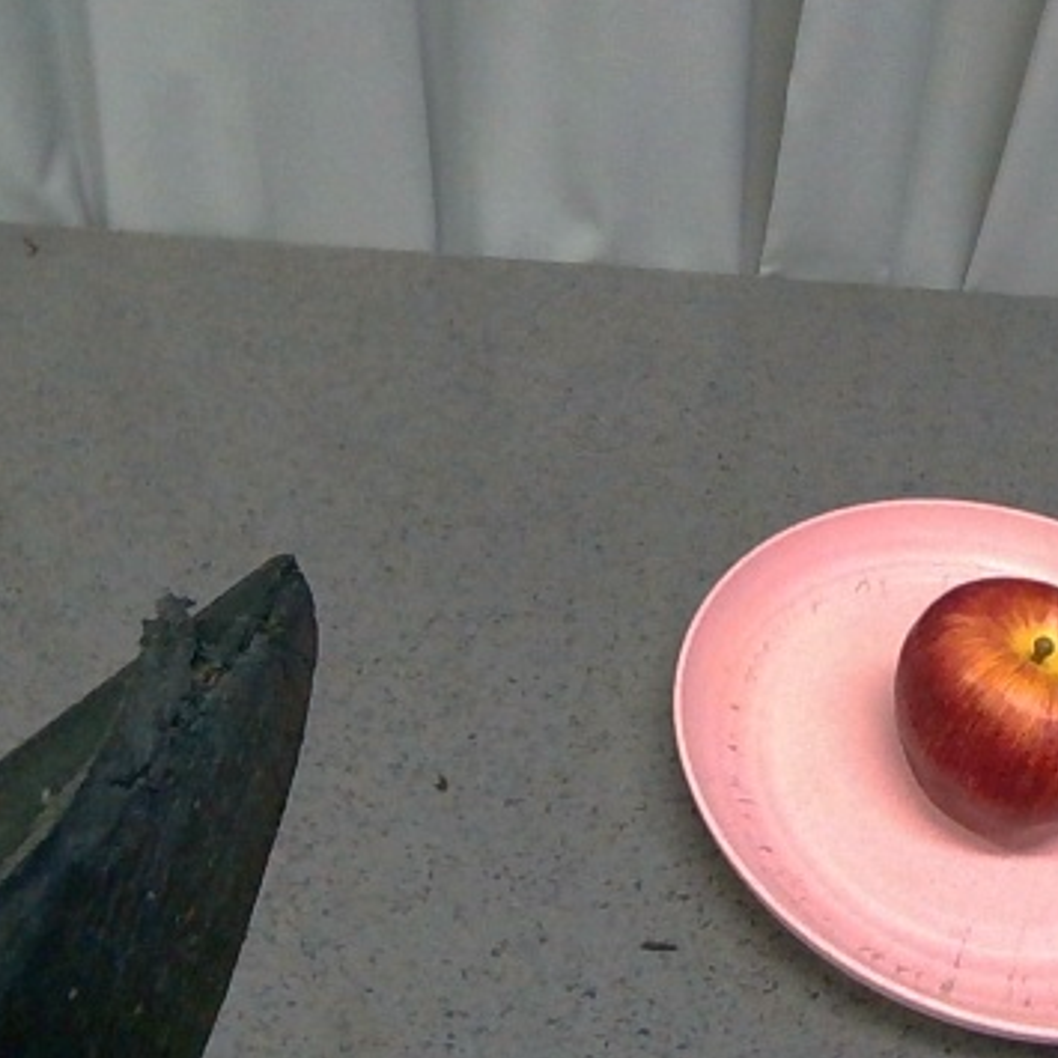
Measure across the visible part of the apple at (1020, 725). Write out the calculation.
Physical size ≈ 8.4 cm
Edge pixels: (1020, 579), (1020, 844)
Apparent size = 844 − 579 = 265 px
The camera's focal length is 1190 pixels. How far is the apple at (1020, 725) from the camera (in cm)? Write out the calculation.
Depth = focal length × physical size ÷ apparent size = 1190 × 8.4 ÷ 265 = 37.7 cm
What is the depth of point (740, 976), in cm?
36.0
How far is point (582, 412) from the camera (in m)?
0.603
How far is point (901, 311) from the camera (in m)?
0.708
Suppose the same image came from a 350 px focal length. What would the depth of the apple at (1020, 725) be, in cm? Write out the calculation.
Depth = focal length × physical size ÷ apparent size = 350 × 8.4 ÷ 265 = 11.1 cm
